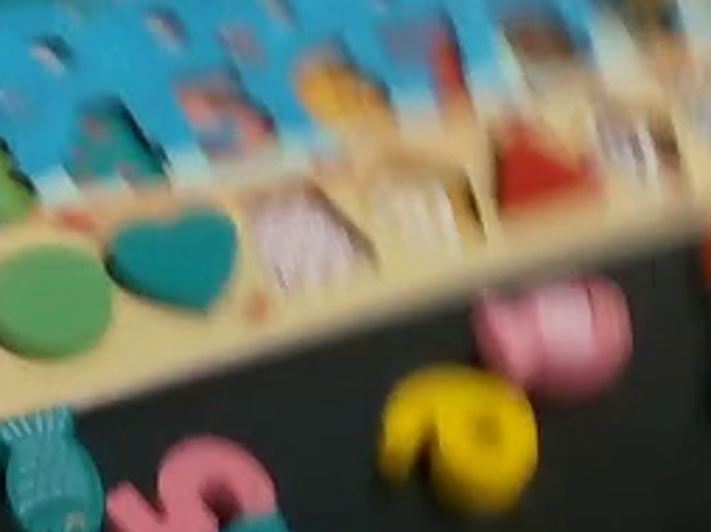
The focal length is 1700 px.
Q: What's the grasp width for the teal heart?
A: roughly 34 mm
Q: Which one is more distant from the lens: the board or the green circle?
A: the board
Q: What distance is there between the green circle seen at <48, 298> and the board seen at <446, 71>?
A: roughly 158 mm
